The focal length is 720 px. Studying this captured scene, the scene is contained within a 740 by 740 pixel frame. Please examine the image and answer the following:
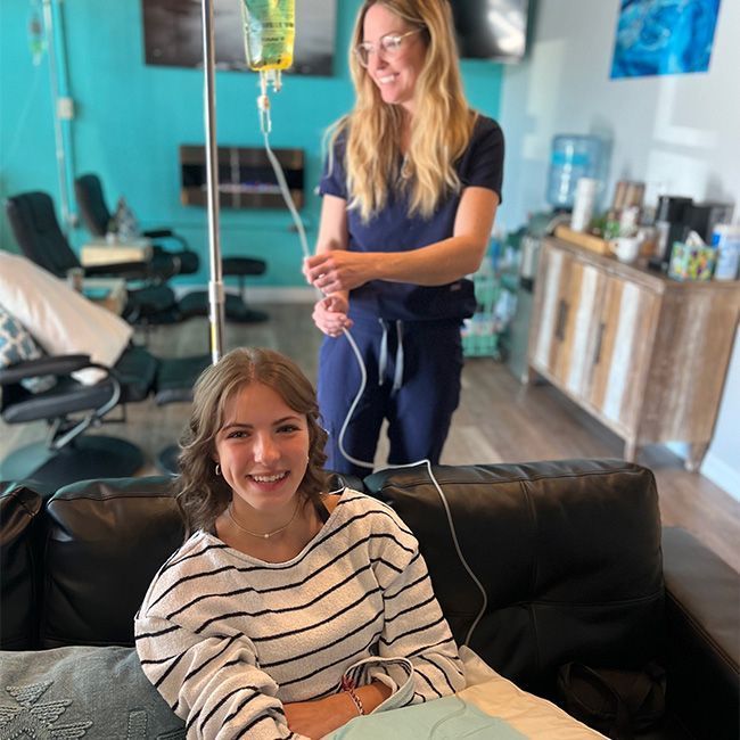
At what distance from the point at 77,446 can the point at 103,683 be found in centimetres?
204

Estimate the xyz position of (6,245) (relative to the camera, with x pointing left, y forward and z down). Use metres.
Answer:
(2.48, 4.91, -0.85)

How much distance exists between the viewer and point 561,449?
313 cm

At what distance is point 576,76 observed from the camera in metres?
4.05

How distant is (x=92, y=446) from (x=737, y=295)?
259 centimetres

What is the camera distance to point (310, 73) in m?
4.84

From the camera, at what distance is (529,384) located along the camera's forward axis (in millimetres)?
3887

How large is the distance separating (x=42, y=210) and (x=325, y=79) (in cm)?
226

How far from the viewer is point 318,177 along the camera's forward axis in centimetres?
513

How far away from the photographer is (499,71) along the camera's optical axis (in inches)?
202

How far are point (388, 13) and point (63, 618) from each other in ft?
4.00

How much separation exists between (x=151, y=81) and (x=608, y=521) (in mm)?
4459

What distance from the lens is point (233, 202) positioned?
4.98 m

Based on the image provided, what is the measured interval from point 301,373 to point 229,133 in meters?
4.24

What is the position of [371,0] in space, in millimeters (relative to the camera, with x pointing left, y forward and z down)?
(-3, 1381, -709)

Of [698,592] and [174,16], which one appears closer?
[698,592]

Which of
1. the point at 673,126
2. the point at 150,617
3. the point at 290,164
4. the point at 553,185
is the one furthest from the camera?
the point at 290,164

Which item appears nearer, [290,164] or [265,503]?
[265,503]

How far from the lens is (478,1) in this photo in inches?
180

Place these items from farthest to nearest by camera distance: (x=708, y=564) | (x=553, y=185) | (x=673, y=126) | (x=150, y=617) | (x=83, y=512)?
(x=553, y=185), (x=673, y=126), (x=708, y=564), (x=83, y=512), (x=150, y=617)

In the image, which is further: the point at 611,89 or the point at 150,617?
the point at 611,89

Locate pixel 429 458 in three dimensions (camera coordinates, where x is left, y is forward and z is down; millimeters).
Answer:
(-130, 1567, 192)

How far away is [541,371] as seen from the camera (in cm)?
369
